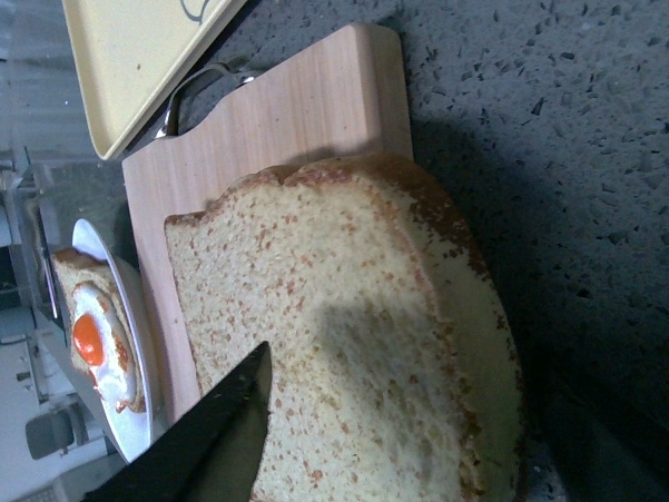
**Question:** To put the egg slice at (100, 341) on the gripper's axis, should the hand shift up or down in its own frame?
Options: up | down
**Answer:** down

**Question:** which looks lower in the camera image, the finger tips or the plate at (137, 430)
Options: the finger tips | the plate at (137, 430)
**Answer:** the plate at (137, 430)

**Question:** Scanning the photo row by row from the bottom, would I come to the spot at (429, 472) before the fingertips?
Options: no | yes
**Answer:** yes

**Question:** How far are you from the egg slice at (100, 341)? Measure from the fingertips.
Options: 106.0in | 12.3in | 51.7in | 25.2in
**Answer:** 12.3in

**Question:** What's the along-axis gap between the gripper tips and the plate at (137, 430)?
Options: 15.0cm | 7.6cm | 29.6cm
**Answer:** 15.0cm

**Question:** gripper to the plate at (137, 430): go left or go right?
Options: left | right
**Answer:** left

